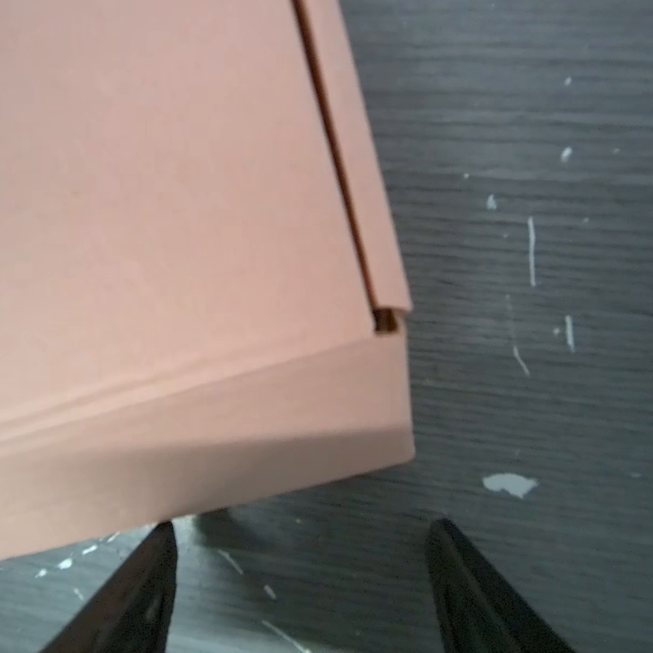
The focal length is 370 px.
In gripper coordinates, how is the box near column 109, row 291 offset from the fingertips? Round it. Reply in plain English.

The end effector reaches the box with its fingertips after moving 4 cm left, 6 cm up and 0 cm forward.

